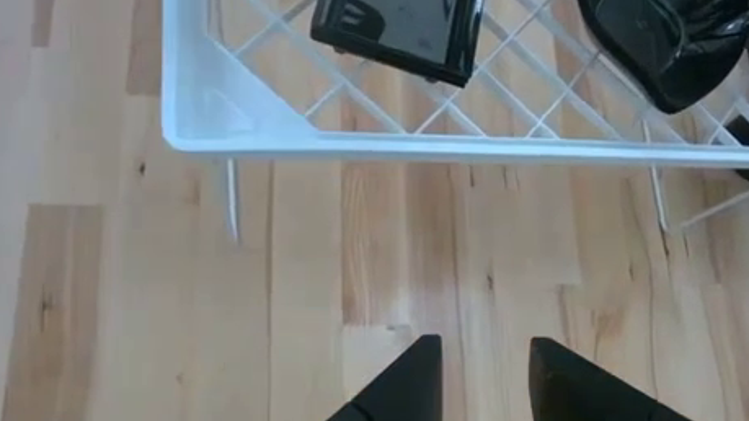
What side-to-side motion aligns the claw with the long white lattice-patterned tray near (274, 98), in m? 0.073 meters to the left or so.
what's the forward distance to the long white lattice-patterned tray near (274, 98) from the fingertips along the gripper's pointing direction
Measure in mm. Still 111 millimeters.
